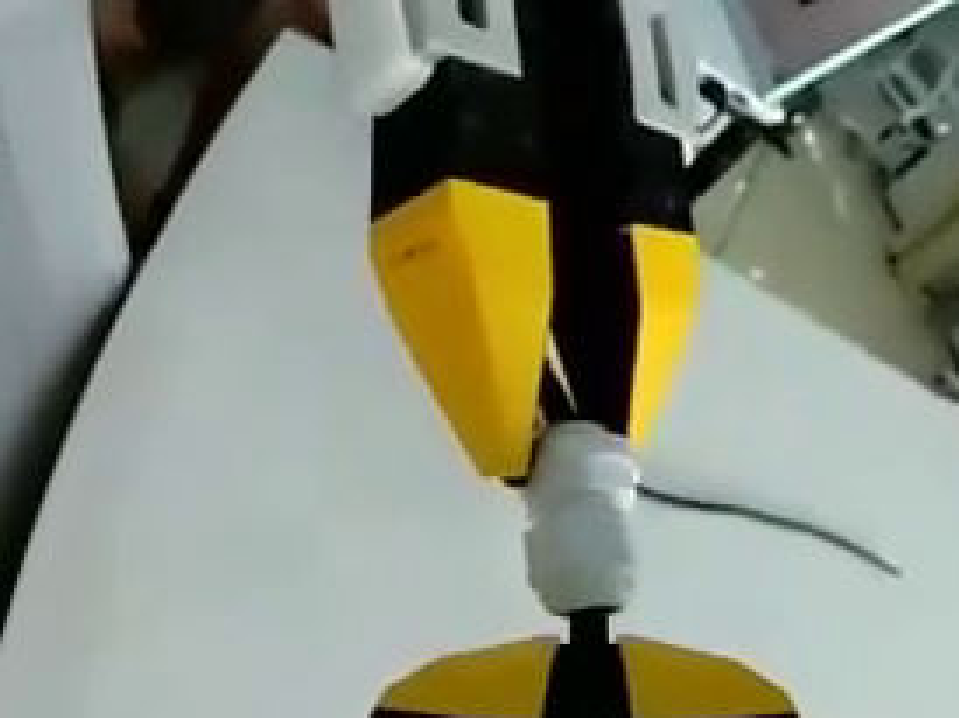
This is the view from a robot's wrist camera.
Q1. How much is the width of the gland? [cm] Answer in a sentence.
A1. It's about 1.7 cm across.

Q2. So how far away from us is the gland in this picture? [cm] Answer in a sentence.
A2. That's 11.6 cm.

